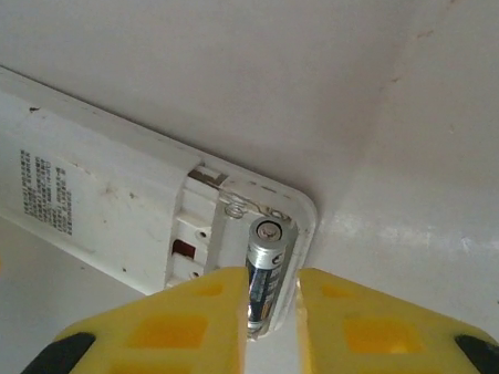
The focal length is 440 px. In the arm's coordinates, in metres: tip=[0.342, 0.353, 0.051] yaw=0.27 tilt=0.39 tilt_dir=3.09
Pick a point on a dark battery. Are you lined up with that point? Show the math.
Dark battery: at (269, 270)
Spot straight below the gripper: (304, 232)
Gap right in the image ≈ -0.007 m
Gap up in the image ≈ -0.010 m
Image right, in the arm's axes = (cos(yaw), sin(yaw)) = (cos(0.27), sin(0.27)) = (0.964, 0.267)
Image up, in the arm's axes = (-sin(yaw), cos(yaw)) = (-0.267, 0.964)
Move = gap right × image right + gap up × image up = -0.007 × (0.964, 0.267) + (-0.010) × (-0.267, 0.964) = (-0.004, -0.012) m
Goal = tip + move = (0.342, 0.353) + (-0.004, -0.012) = (0.338, 0.341) m
Distance to move = √((-0.004)² + (-0.012)²) = 0.013 m
Lined up (within 0.02 m)? 0.013 < 0.02, so yes
